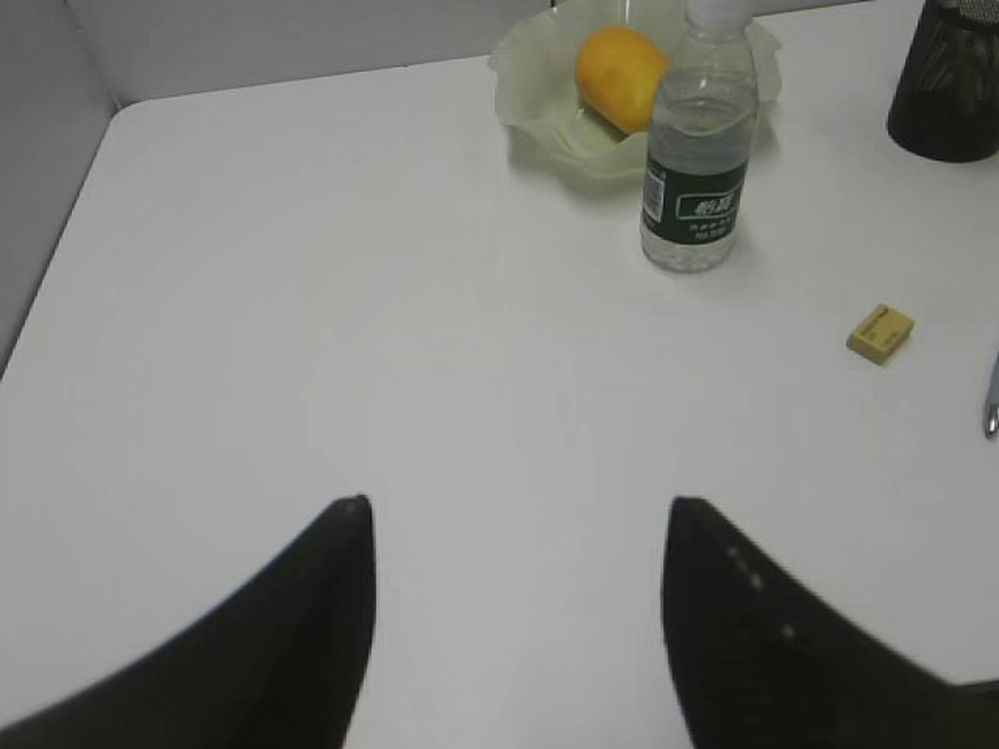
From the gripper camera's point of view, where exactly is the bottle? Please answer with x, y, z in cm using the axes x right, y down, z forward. (10.9, -11.7, 41.3)
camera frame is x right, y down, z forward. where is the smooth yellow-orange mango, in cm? (8.6, -20.4, 55.9)
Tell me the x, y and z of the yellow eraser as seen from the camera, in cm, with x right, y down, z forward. (20.8, -0.5, 42.6)
